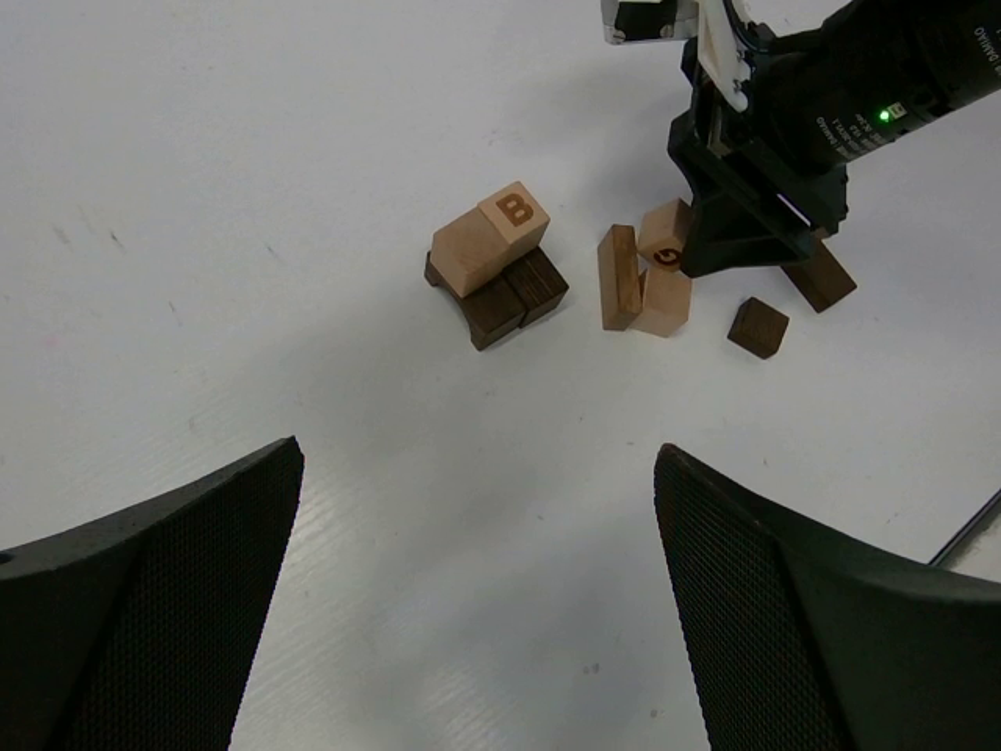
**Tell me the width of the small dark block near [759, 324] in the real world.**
It's about 0.033 m across.

